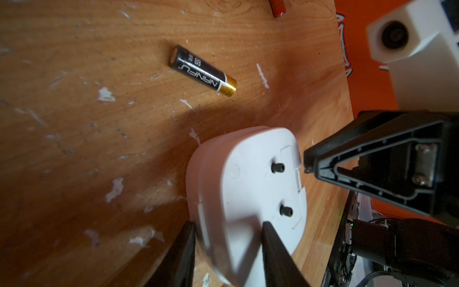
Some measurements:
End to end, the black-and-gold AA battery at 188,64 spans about 4.9 centimetres.
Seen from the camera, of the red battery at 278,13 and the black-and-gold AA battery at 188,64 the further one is the red battery.
